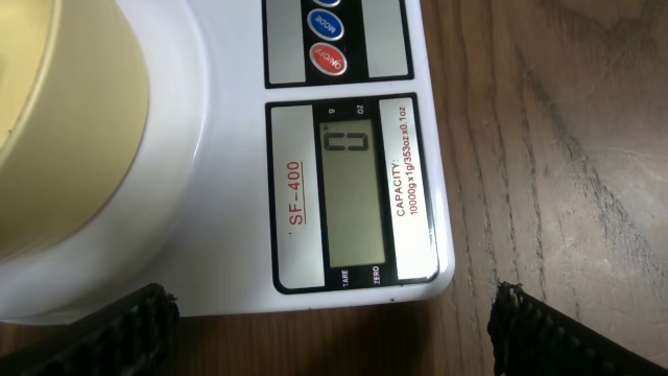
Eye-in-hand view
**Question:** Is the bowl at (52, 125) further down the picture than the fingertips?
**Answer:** No.

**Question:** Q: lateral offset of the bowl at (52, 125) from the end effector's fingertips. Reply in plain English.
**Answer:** The left/right gap between the gripper fingers and the bowl at (52, 125) measures 0.061 metres left.

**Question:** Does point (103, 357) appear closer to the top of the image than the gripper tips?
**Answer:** No.

